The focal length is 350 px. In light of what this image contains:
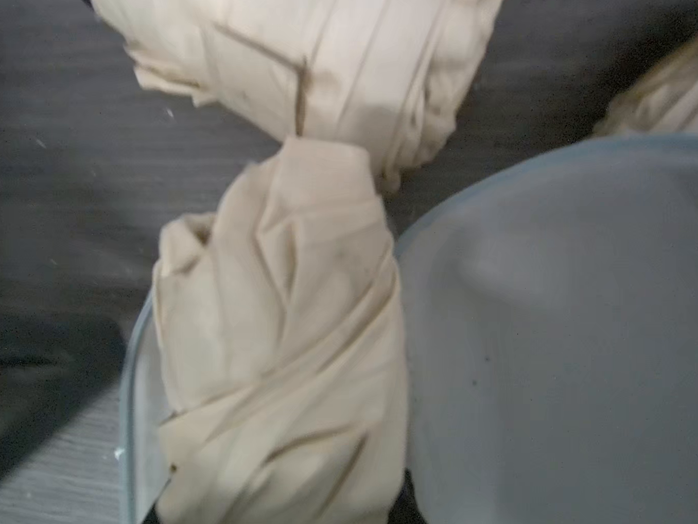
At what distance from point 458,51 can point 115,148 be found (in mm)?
127

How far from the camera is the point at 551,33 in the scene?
0.124 metres

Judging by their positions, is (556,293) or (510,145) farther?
(510,145)

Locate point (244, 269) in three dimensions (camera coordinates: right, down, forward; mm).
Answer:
(-19, 1, 59)

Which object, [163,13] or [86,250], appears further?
[86,250]

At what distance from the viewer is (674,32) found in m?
0.122

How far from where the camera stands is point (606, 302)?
97 mm

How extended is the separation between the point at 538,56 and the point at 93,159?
16.6 cm

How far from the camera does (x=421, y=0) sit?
7.8cm

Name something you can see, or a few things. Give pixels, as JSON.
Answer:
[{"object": "open beige sleeve", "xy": [285, 340]}]

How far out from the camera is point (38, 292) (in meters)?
0.127

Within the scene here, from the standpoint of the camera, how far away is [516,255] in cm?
9.7

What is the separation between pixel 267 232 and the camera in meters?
0.061

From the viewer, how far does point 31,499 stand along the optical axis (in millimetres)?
124

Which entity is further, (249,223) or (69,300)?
(69,300)

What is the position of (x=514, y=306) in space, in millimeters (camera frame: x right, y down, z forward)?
(43, 11, 99)

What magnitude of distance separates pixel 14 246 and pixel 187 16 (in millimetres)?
122

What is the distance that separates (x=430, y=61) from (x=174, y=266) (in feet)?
0.221
